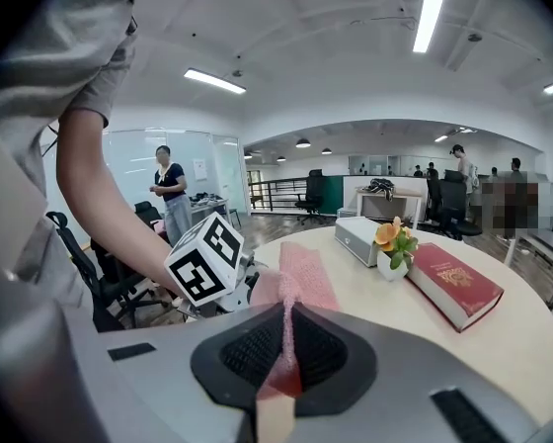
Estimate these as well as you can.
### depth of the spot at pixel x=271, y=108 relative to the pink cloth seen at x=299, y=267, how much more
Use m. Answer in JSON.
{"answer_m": 3.28}

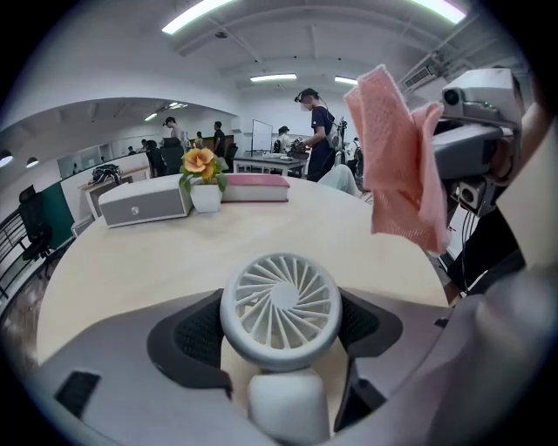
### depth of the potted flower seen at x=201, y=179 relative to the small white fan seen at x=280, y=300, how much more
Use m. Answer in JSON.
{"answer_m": 0.16}

